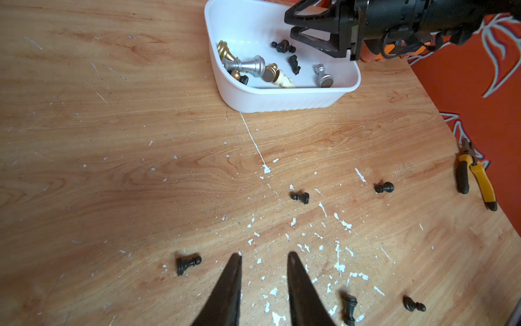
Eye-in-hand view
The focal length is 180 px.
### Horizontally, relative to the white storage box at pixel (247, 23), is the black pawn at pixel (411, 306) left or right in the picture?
Right.

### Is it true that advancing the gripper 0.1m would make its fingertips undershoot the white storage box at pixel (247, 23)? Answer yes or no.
Yes.

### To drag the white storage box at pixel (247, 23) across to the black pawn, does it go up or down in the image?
Down.

